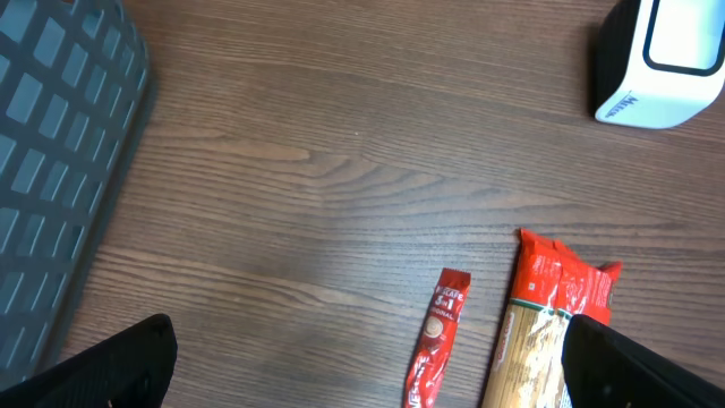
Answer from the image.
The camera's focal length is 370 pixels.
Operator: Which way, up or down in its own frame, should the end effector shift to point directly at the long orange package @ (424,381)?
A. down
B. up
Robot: A. down
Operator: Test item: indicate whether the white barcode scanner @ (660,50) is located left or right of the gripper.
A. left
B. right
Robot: B. right
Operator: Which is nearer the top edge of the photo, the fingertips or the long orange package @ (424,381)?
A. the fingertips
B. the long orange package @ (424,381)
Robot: A. the fingertips
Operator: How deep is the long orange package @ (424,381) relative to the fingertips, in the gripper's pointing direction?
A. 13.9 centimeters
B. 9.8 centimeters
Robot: A. 13.9 centimeters
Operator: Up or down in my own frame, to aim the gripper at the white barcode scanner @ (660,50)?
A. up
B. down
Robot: A. up
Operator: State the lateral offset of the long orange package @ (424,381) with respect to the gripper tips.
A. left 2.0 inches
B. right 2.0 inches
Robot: B. right 2.0 inches
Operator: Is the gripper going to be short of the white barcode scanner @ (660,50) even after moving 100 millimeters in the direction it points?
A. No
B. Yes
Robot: B. Yes
